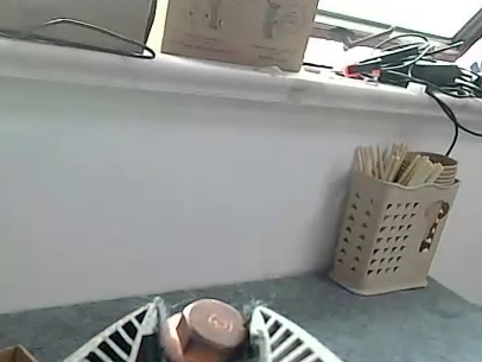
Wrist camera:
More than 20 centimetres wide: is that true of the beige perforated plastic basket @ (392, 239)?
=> no
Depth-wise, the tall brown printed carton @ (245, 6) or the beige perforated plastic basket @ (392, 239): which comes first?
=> tall brown printed carton
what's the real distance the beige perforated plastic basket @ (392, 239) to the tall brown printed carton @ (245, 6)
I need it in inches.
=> 13.7
